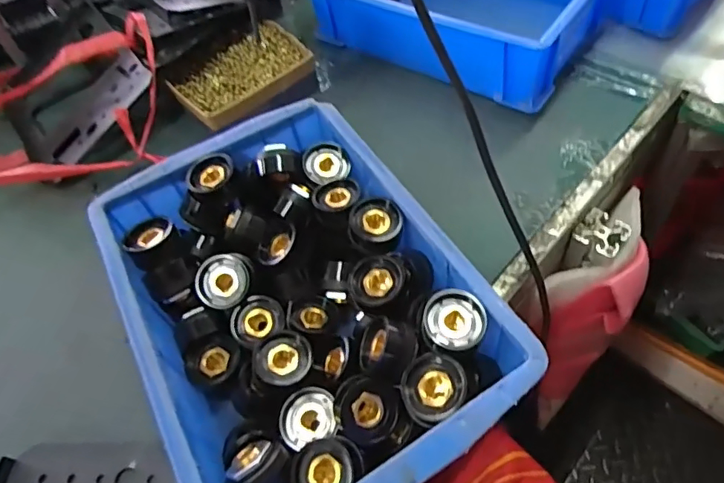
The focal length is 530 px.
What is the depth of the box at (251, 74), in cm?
56.5
